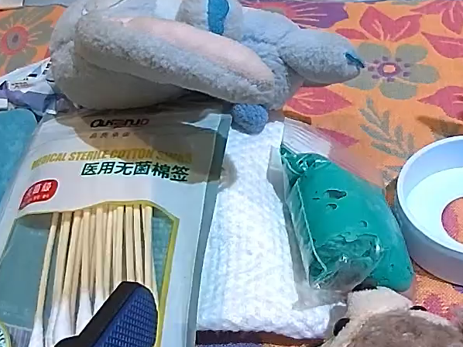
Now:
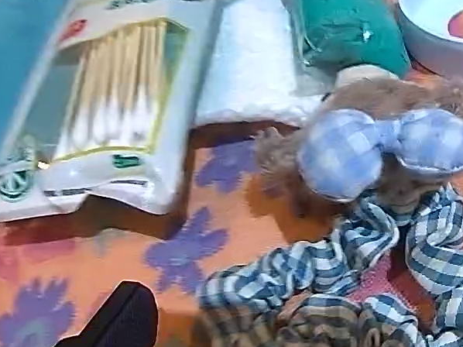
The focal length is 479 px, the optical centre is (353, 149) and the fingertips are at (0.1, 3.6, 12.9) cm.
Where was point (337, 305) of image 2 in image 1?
out of view
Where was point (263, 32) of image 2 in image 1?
[259, 229]
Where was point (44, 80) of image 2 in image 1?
[9, 244]
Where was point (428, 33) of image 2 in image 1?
[431, 239]
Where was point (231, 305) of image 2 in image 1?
out of view
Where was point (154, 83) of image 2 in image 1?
[143, 281]
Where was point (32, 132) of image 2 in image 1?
[1, 314]
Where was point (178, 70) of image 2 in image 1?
[169, 268]
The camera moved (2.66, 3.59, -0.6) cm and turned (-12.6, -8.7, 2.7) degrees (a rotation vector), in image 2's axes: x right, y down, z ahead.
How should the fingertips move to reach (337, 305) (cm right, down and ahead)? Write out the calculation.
Same point in image 1: out of view, so can't triangulate
Depth ≈ 11.4 cm
Right of the camera ≈ -0.4 cm
Down from the camera ≈ 3.9 cm
Offset = (right, down, depth) - fingertips = (-0.4, 3.9, 11.4) - (0.1, 3.6, 12.9) = (-0.5, 0.3, -1.5) cm
If I closed now, would that point be between the fingertips? yes
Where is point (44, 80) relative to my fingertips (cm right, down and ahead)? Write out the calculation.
Same point in image 1: (9, 244)
Lens distortion: large, but it has little effect on this depth
With the camera's turn undone = (9, 244) rotated by (12.6, 8.7, -2.7) degrees = (117, 146)
Parallax in x = 117 - 44 = 73 px
Pixels from centre = 117 - 353 = -236 px
Depth = (focal length × move right - pixels from centre × move ahead) / parallax = (479 × 2.66 - (-236) × (-0.6)) / 73 = (1274.14 - 141.6) / 73 = 1132.54 / 73 = 15.5 cm
Right of the camera ≈ -11.9 cm
Down from the camera ≈ -2.7 cm
Offset = (right, down, depth) - fingertips = (-11.9, -2.7, 15.5) - (0.1, 3.6, 12.9) = (-12.0, -6.3, 2.6) cm
If I closed now, would that point be between the fingertips? no
